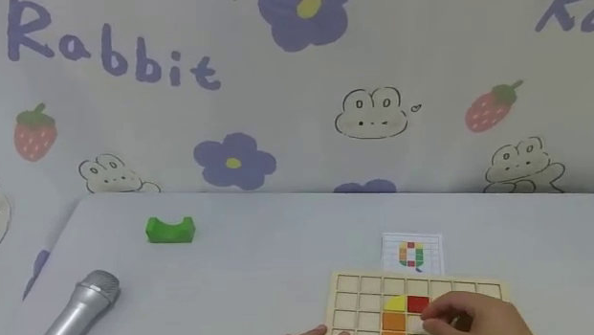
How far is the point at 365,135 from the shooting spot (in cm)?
69.2

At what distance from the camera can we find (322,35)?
603mm

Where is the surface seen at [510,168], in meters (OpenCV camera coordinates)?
(0.327, 0.003, 0.764)

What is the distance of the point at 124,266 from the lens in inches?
26.55

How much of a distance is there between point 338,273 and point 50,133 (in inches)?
17.84

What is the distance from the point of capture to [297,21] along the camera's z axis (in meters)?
0.591

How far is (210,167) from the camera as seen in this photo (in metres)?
0.765

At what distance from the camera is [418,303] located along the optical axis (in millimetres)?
588

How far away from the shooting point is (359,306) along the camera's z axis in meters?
0.594

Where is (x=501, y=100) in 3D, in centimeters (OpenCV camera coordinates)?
(26.7, -9.6, 66.7)

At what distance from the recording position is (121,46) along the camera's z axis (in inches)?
24.91

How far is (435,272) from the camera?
0.635 meters

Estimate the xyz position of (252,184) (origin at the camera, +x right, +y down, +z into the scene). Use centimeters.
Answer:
(-6.9, 3.0, 78.4)
